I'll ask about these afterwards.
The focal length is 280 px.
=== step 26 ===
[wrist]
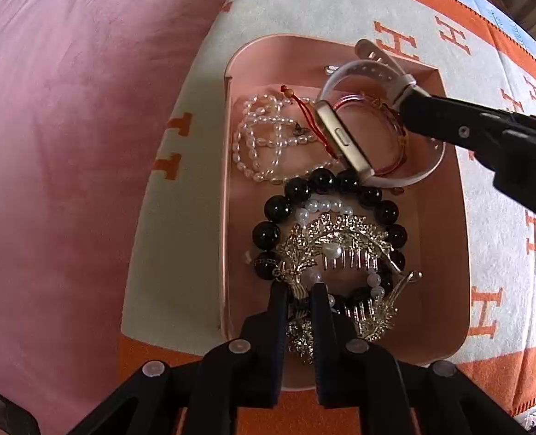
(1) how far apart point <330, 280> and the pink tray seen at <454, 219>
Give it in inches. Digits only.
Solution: 3.1
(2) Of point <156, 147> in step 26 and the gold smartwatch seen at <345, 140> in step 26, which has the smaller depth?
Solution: gold smartwatch seen at <345, 140> in step 26
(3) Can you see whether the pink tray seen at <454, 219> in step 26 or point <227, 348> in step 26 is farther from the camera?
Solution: pink tray seen at <454, 219> in step 26
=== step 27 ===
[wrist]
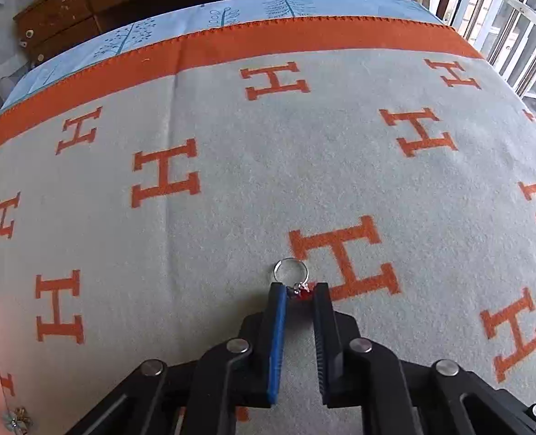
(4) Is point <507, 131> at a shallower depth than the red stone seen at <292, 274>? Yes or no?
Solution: No
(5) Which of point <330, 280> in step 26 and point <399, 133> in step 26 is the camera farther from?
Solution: point <399, 133> in step 26
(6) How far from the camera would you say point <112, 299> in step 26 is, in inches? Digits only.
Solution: 10.3
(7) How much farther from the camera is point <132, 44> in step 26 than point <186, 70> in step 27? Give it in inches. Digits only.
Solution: 3.7
